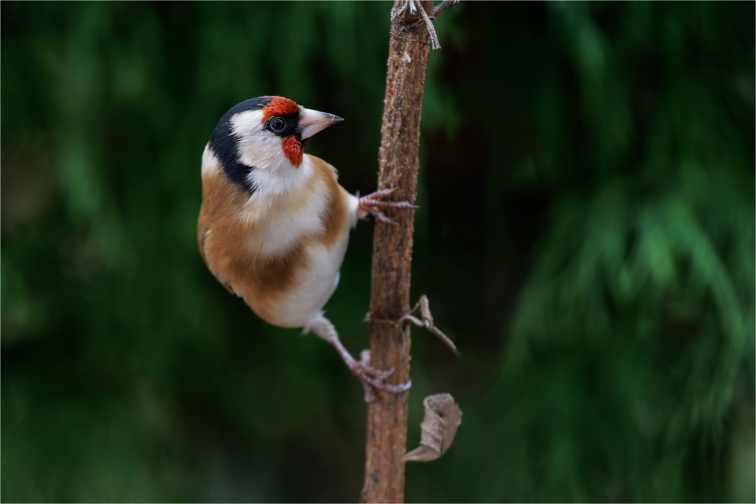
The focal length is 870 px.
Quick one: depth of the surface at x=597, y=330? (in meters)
Approximately 0.281 meters.
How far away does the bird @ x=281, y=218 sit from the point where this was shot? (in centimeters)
20.0 centimeters or so.
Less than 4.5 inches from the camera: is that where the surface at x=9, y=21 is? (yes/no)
no
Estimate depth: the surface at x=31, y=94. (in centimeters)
28.6 centimeters from the camera.
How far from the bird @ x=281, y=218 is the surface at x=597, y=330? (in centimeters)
It's about 12.8 centimeters.
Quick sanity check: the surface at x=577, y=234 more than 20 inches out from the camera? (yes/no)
no
